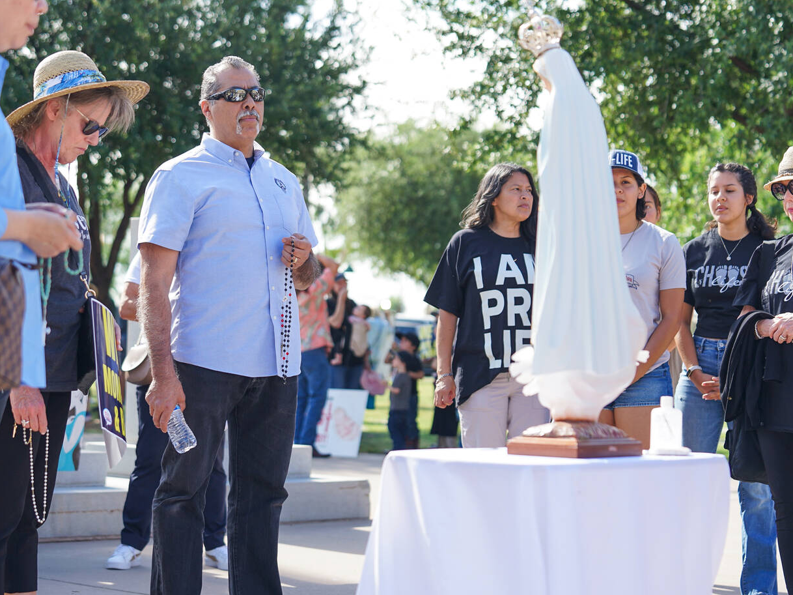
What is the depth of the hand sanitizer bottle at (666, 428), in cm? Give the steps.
Opposite edges: (669, 396), (669, 455)
True size ≈ 18.8 cm
Size in pixels = 455 − 396 = 59 px
Focal length ≈ 1080 px
Distance = focal length × true size ÷ size in pixels = 1080 × 18.8 ÷ 59 = 344.1 cm
